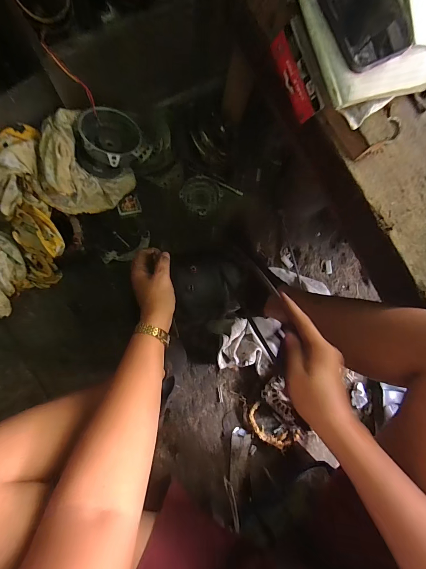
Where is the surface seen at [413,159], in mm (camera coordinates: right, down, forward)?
(262, -163, 391)

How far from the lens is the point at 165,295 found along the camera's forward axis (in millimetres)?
434

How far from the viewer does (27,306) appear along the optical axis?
0.612 metres

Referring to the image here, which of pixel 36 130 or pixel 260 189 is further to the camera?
pixel 260 189

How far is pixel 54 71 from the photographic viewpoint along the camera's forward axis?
1.456 ft

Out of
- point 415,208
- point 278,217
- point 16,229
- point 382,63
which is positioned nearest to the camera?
point 382,63

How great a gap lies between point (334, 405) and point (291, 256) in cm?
44.4

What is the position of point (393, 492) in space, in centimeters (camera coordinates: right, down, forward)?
(16.1, 18.6, 26.7)

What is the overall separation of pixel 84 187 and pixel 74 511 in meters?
0.475

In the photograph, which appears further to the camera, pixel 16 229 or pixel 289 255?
pixel 289 255

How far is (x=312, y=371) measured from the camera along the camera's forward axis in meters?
0.321

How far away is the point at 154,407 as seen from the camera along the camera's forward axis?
358 millimetres

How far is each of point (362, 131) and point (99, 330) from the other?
606mm

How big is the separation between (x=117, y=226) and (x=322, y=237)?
476 mm

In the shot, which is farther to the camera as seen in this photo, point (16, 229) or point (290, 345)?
point (16, 229)

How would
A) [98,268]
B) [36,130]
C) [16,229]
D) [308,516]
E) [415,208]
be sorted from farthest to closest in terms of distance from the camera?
[98,268], [16,229], [36,130], [308,516], [415,208]

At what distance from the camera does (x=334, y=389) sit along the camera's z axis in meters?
0.315

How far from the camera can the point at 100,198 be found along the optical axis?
56.4 cm

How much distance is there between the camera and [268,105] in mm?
634

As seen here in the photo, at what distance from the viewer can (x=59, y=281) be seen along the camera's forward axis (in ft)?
2.069

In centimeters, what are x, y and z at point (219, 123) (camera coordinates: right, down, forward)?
(1.3, -32.4, 60.3)

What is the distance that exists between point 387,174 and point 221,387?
508 mm

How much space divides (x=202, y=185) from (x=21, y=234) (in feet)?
1.232
